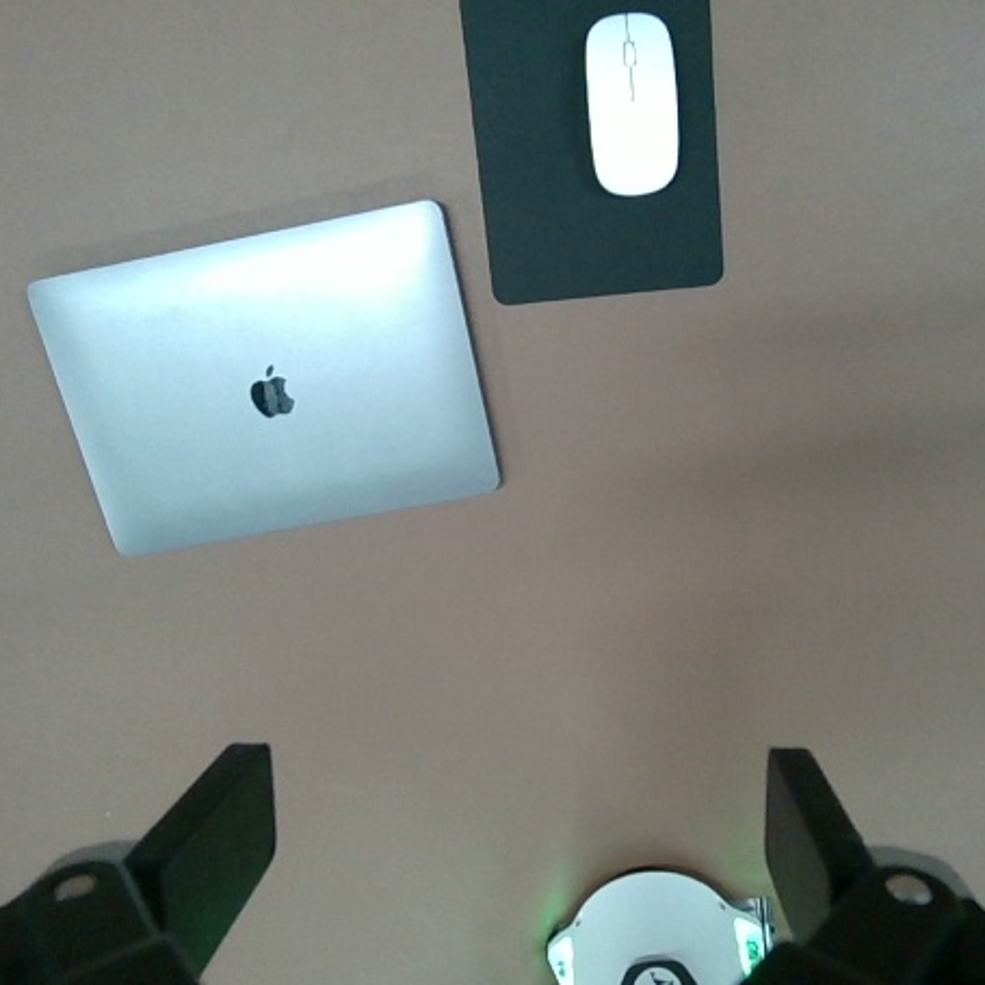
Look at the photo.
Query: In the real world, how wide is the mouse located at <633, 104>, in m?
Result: 0.060 metres
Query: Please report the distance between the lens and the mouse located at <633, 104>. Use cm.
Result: 54.5 centimetres
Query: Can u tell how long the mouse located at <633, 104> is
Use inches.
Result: 4.4 inches
